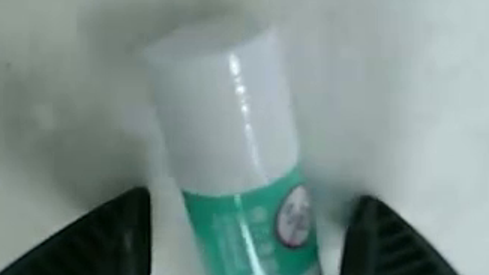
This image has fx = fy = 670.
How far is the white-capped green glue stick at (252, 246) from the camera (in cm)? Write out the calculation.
Physical size ~ 2.0 cm
Edge pixels: (202, 258), (317, 233)
Size in the image = sqrt((317 - 202)**2 + (258 - 233)**2) = 118 px
Depth = focal length * physical size / size in the image = 670 * 2.0 / 118 = 11.4 cm
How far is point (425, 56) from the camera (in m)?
0.123
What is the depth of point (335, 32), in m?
0.122
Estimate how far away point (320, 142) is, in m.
0.131
